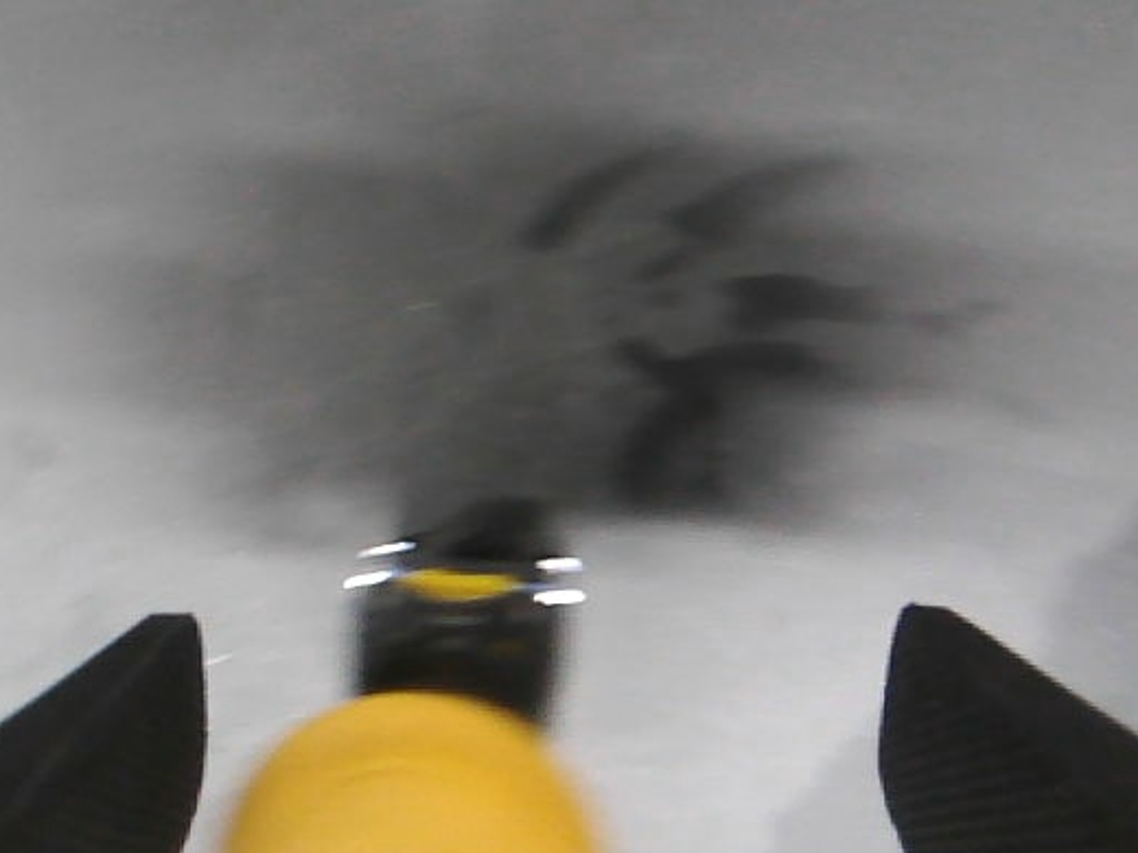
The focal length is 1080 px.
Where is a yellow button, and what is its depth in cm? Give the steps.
Position in the image: (412, 843)
Opposite edges: (230, 836), (591, 836)
Size in pixels = 591 - 230 = 361 px
Physical size ≈ 3.3 cm
Distance from the camera = focal length * physical size / size in pixels = 1080 * 3.3 / 361 = 9.9 cm
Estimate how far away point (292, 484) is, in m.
0.170
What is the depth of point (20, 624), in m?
0.174
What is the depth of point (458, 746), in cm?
9.8
